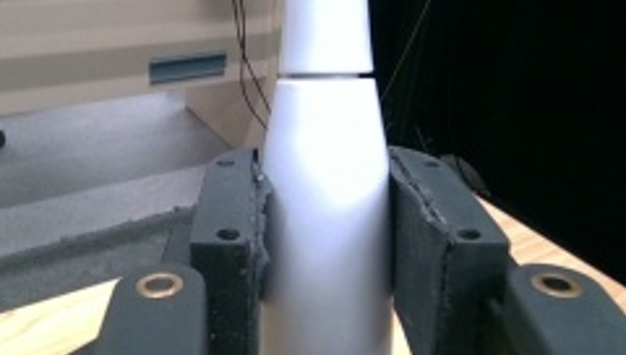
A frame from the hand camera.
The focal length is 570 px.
> Measure the straight-line distance from the handle at (x=329, y=283) to pixel (x=58, y=45).
4.1 feet
> In this picture, how far from the camera is the handle at (x=329, y=283)?
0.3 feet
> How far off is pixel (x=142, y=14) from pixel (x=455, y=291)?
4.3 feet
> Range to pixel (x=142, y=14)?
4.1 feet
